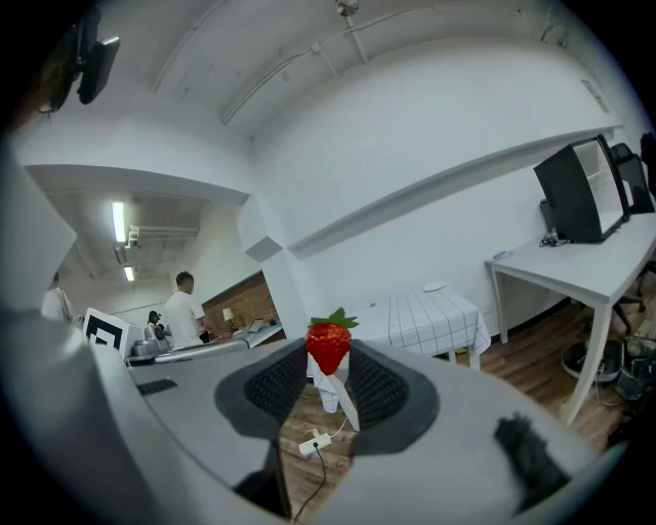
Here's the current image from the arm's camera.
please estimate depth for the small pale disc at column 434, row 287 Answer: 0.89 meters.
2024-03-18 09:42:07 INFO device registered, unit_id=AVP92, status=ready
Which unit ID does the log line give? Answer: AVP92
The checked counter at column 451, row 316 or the strawberry at column 329, row 347, which one's closer? Answer: The strawberry.
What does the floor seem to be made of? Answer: The floor seems to be made of wood or wood-look planks.
What distance separates point column 297, row 304 from the camera? Answer: 1.43 meters.
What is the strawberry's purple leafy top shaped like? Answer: The strawberry's leafy top is green, not purple, and it has pointed leaves.
what's the real distance point column 298, row 199 to the strawberry at column 329, row 347 Answer: 1.45 meters.
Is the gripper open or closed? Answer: Partly open
